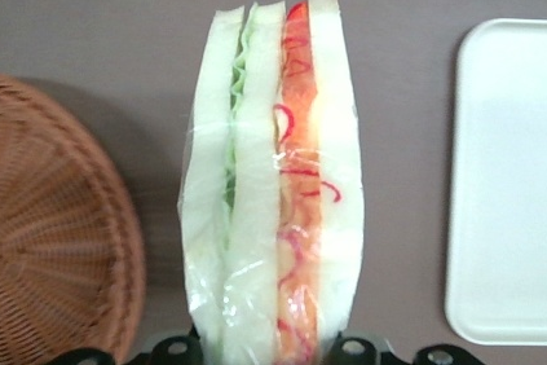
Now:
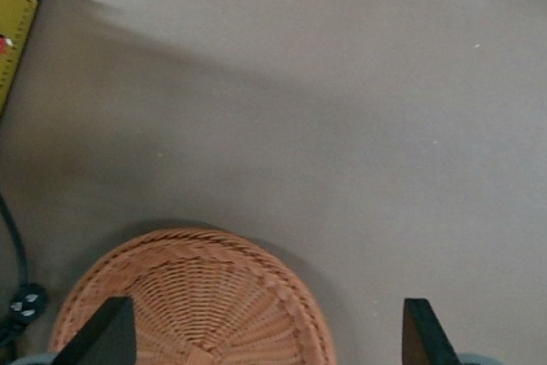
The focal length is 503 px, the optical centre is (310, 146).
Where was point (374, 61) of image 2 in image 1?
out of view
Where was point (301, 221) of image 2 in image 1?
[56, 36]
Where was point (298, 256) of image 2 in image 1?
[65, 84]
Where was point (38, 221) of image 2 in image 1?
out of view
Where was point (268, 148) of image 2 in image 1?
out of view
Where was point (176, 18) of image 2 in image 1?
out of view
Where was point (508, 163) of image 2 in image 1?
out of view
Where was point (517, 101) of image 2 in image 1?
out of view
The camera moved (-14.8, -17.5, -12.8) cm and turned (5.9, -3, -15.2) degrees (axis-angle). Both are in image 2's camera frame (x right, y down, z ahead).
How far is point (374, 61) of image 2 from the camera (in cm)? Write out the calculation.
Match in image 1: out of view, so can't triangulate
Depth ≈ 54.4 cm
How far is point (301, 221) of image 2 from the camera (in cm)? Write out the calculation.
Match in image 1: (56, 36)
Lens distortion: small
Without the rotation = (56, 36) rotated by (-5.9, 3, 15.2) degrees = (122, 34)
Parallax in y = 34 − 221 = -187 px
Pixels from centre = 34 − 146 = -112 px
Depth = (focal length × move down − pixels from centre × move ahead) / parallax = (503 × (-17.5) − (-112) × (-12.8)) / (-187) = (-8802.5 − 1433.6) / (-187) = -10236.1 / (-187) = 54.7 cm
